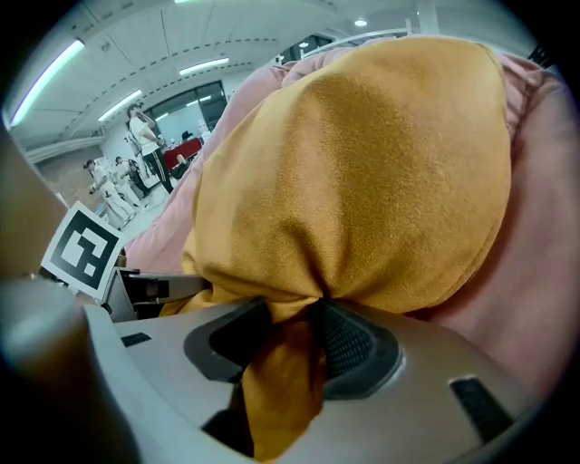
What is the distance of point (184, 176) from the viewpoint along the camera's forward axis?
28.0 centimetres

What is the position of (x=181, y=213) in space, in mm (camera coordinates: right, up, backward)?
(-253, 39, -262)

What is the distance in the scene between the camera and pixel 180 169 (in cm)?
178.7

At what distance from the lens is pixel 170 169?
5.645 ft

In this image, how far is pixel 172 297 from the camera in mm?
121

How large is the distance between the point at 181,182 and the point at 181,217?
94mm

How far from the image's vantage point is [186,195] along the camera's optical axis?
26.6 centimetres

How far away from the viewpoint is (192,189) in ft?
0.877

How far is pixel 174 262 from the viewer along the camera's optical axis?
0.844 ft

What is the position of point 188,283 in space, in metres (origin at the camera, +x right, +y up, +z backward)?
(-0.130, -0.065, -0.140)

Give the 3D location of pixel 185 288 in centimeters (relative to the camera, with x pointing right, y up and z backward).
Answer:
(-13.0, -7.1, -13.4)

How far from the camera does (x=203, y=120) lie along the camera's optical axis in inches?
123.45

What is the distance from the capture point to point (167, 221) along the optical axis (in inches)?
10.09
